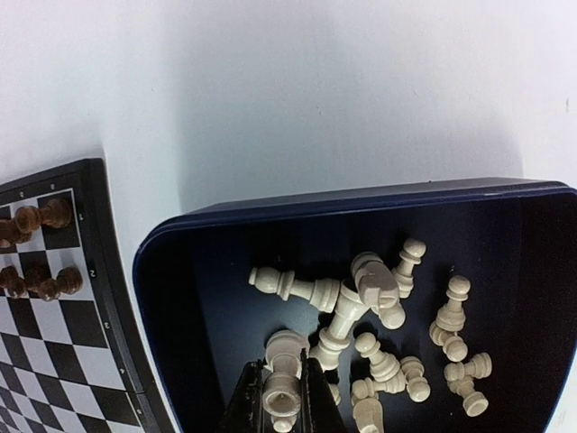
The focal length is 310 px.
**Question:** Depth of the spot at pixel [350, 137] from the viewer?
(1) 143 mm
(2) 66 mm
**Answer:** 1

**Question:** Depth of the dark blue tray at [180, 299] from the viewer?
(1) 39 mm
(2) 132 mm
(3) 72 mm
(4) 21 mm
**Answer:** 2

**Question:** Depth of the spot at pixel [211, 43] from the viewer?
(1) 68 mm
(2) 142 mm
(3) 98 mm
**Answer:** 2

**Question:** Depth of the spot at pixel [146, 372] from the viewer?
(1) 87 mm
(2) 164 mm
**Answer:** 2

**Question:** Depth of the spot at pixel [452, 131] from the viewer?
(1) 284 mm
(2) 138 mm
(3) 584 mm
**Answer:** 2

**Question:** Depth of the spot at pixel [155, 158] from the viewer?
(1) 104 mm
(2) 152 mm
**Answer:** 2

